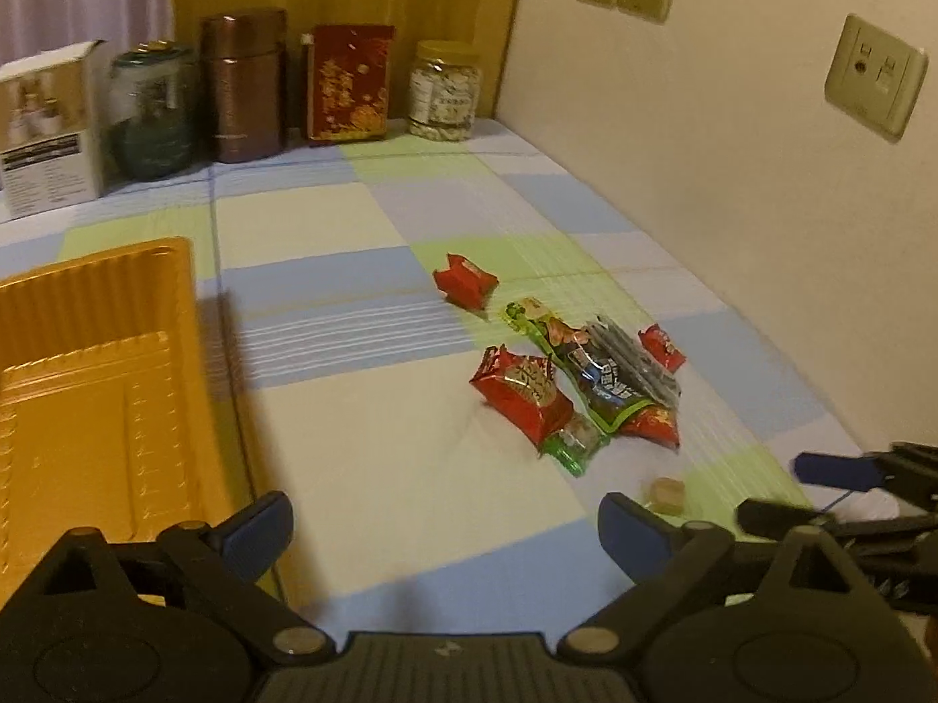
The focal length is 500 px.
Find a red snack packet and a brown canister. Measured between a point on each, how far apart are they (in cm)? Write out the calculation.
Red snack packet: pixel (461, 282), depth: about 38.2 cm
Brown canister: pixel (241, 46), depth: about 46.1 cm
Offset across the image: about 40.3 cm
Depth offset = 46.1 - 38.2 = 7.9 cm
Distance = sqrt(offset across the image^2 + depth offset^2) = sqrt(40.3^2 + 7.9^2) = 41.1 cm
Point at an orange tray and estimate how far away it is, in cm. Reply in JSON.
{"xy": [66, 406], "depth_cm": 27.4}
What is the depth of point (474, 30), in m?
0.646
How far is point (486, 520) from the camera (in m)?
0.269
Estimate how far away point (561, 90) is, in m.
0.617
